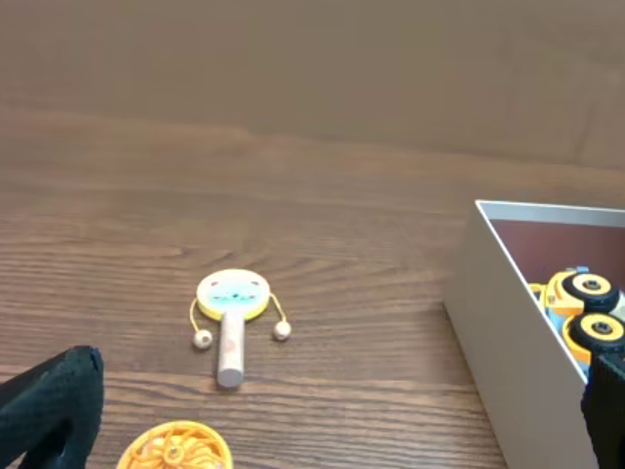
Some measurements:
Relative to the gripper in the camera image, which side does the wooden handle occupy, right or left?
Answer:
left
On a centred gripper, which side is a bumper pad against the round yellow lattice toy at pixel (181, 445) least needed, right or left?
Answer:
right
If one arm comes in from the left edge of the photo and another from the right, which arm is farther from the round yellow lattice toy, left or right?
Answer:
right
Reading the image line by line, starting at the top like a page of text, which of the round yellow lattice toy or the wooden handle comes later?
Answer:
the round yellow lattice toy
